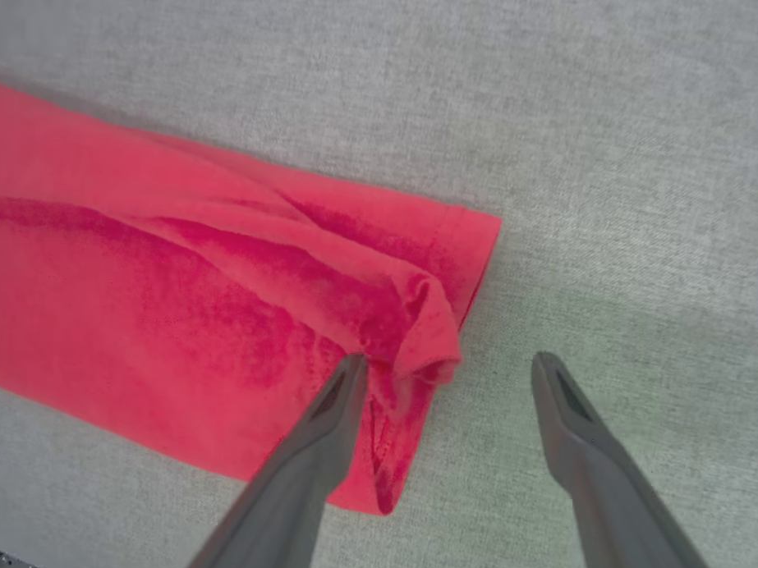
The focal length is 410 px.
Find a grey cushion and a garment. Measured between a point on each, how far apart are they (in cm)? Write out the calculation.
Grey cushion: at (709, 146), depth: about 13.5 cm
Garment: at (158, 273), depth: about 14.4 cm
Offset across the image: about 19.7 cm
Depth offset = 14.4 - 13.5 = 0.9 cm
Total distance = sqrt(offset across the image^2 + depth offset^2) = sqrt(19.7^2 + 0.9^2) = 19.7 cm
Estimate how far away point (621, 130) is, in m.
0.137
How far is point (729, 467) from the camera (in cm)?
13.6
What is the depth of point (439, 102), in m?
0.142
